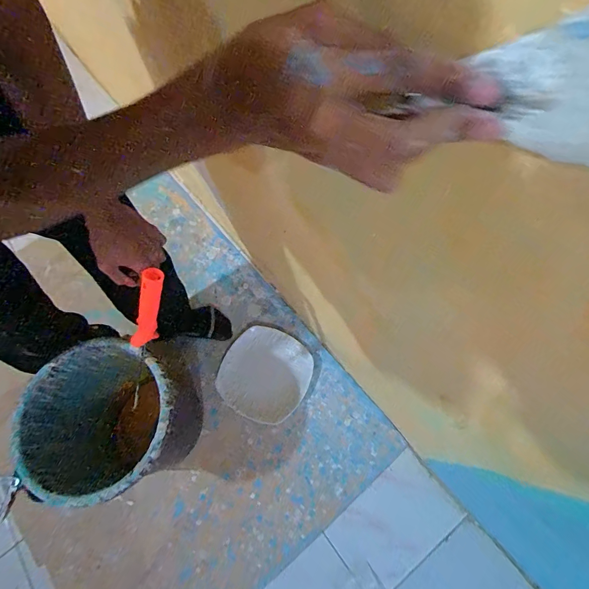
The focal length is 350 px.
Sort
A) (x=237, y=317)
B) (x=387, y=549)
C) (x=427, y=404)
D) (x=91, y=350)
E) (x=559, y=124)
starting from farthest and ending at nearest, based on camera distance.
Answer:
(x=237, y=317) > (x=387, y=549) > (x=91, y=350) > (x=427, y=404) > (x=559, y=124)

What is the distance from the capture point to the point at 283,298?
1.011 m

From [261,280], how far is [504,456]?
0.748 metres

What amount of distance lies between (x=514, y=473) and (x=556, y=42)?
0.462 m

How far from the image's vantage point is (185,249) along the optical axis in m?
1.088

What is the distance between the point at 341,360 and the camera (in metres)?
0.899

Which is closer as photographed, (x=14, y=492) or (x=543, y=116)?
(x=543, y=116)

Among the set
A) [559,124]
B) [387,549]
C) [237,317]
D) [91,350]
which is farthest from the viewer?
[237,317]

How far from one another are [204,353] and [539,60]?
92.3cm

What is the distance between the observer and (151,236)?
54.4cm

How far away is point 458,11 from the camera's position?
0.158 meters

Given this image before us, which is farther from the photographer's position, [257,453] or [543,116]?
[257,453]

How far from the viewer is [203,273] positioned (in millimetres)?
1062

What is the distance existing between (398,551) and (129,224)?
896 millimetres

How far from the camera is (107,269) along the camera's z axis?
524 mm

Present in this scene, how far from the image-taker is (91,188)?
50.0cm

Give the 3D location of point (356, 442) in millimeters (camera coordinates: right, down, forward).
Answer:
(151, 362, 863)

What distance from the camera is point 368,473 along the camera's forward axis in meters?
0.848

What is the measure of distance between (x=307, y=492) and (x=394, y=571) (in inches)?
9.94

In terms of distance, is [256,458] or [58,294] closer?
[256,458]

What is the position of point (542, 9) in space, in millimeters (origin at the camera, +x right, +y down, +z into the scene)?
(94, -108, 135)

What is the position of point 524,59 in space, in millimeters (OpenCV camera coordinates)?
(93, -95, 142)

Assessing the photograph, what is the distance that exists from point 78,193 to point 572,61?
0.546 m
